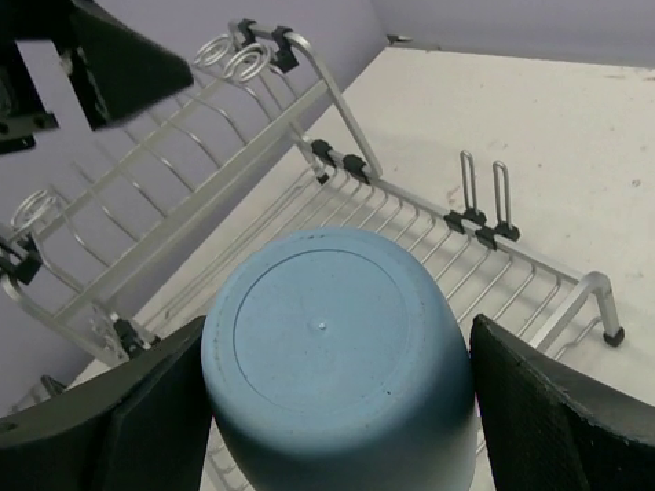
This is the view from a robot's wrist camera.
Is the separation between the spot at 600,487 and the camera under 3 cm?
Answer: No.
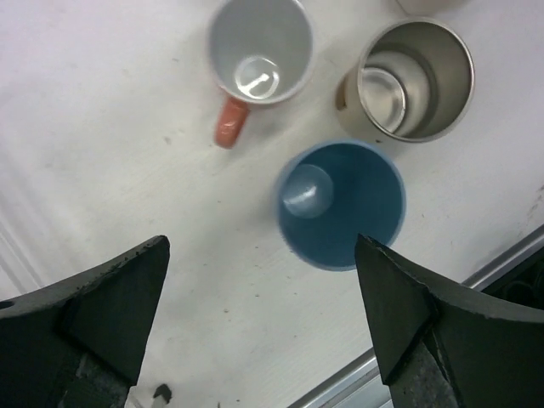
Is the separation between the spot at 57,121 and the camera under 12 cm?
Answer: No.
